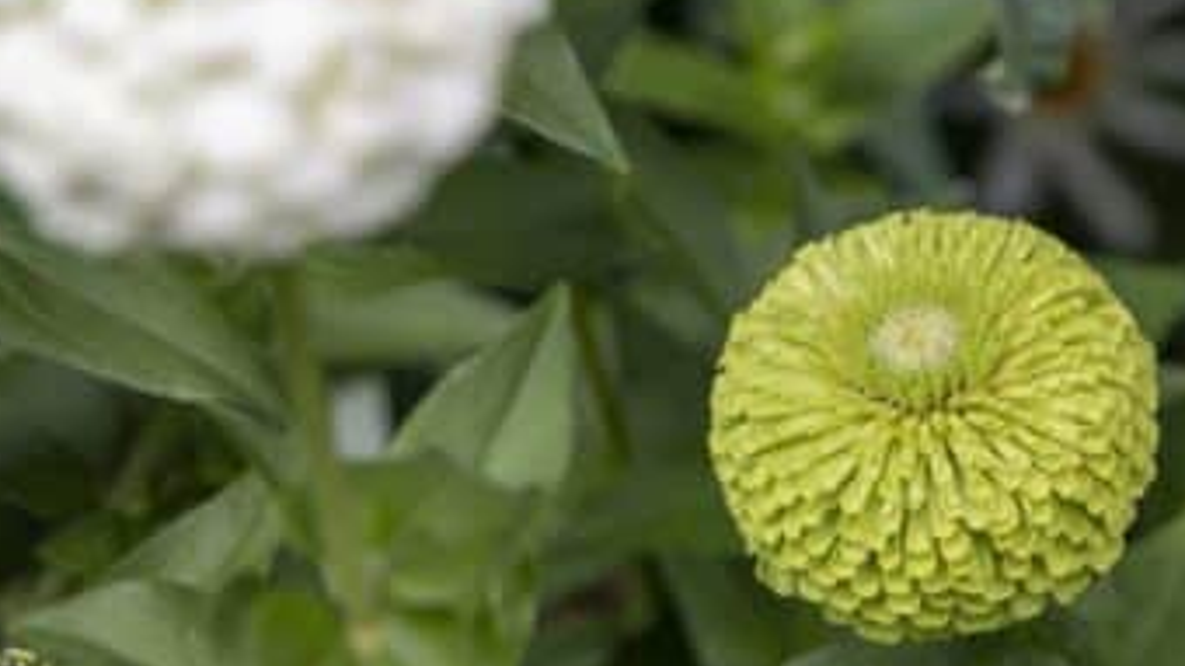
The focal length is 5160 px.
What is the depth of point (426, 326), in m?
0.712
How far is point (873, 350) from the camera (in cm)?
54.0
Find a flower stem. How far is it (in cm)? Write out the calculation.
Pixel: (318, 441)
Edge pixels: (280, 266), (360, 618)
Size in the image = √((360 − 280)² + (618 − 266)²) = 361 px
Physical size ≈ 3.3 cm
Depth = focal length × physical size ÷ size in the image = 5160 × 3.3 ÷ 361 = 47.2 cm
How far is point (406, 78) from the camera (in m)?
0.435
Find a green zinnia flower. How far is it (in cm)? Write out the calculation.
Pixel: (935, 423)
Edge pixels: (716, 468), (1155, 381)
Size in the image = √((1155 − 716)² + (468 − 381)²) = 448 px
Physical size ≈ 4.7 cm
Depth = focal length × physical size ÷ size in the image = 5160 × 4.7 ÷ 448 = 54.1 cm
